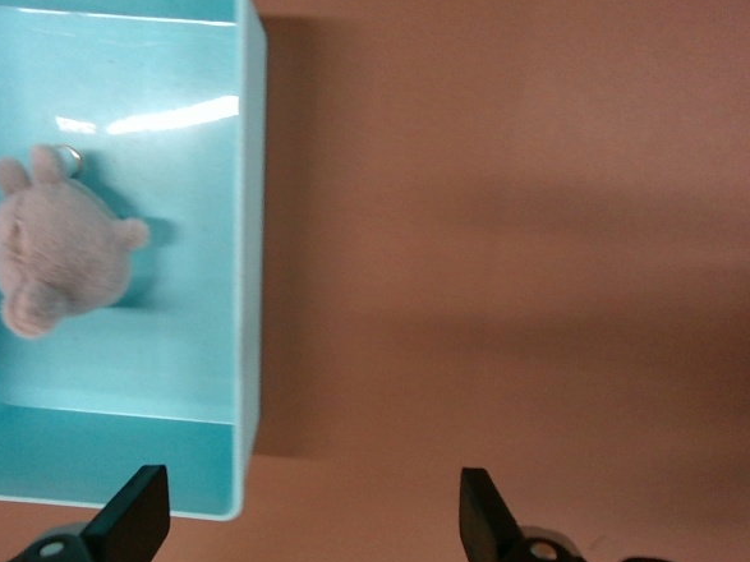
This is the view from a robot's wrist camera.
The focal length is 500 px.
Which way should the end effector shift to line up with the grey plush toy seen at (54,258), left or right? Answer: left
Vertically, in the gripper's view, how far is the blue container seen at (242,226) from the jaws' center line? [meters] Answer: up: 0.097
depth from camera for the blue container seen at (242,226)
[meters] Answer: 0.265
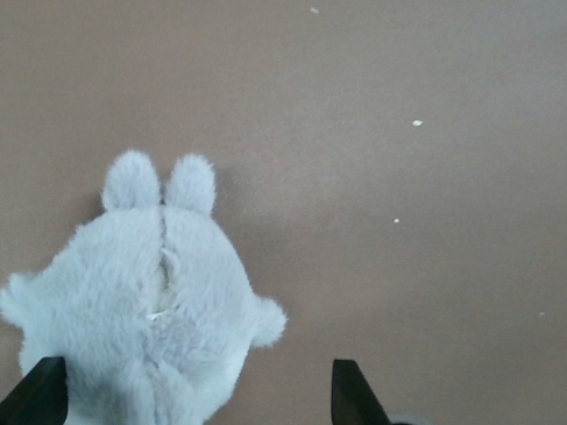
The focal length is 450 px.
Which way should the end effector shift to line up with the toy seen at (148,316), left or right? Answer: left
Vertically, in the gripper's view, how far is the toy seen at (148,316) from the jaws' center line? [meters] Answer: up: 0.030
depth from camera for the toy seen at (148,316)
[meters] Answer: 0.148
